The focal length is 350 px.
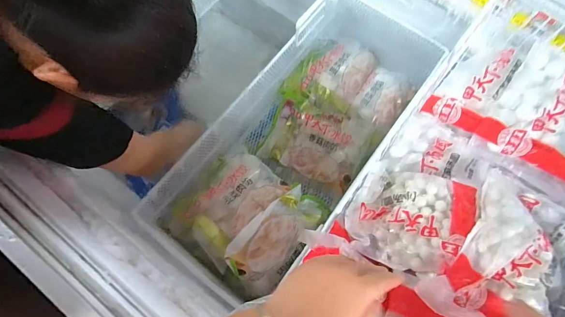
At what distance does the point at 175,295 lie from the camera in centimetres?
44.3

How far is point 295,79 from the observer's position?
2.642 feet

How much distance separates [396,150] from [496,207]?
153mm

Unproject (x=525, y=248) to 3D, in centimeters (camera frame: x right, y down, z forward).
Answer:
(29.6, 10.9, 42.1)

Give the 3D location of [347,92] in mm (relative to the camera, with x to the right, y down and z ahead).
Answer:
(153, -157, 808)

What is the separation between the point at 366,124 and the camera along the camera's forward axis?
74.8 centimetres

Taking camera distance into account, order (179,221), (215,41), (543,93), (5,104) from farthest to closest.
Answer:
(215,41) > (179,221) > (543,93) > (5,104)

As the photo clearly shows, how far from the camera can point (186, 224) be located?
643 millimetres

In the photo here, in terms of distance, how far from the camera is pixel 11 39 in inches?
13.89

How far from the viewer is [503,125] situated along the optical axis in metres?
0.535

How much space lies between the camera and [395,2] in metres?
0.707

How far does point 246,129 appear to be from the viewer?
2.658ft

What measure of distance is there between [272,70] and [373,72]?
282mm

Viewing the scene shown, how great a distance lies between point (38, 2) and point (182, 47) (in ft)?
0.474

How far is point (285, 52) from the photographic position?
0.698 metres

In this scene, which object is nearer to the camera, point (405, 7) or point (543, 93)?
point (543, 93)

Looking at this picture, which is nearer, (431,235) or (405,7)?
(431,235)

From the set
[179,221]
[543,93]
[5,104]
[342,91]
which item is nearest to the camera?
[5,104]

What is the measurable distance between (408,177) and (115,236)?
403mm

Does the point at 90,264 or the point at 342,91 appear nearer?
the point at 90,264

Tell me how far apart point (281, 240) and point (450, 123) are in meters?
0.350

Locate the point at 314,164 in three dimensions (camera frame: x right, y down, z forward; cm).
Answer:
(7.1, 1.2, 77.4)

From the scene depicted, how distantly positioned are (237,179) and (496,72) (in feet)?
1.611
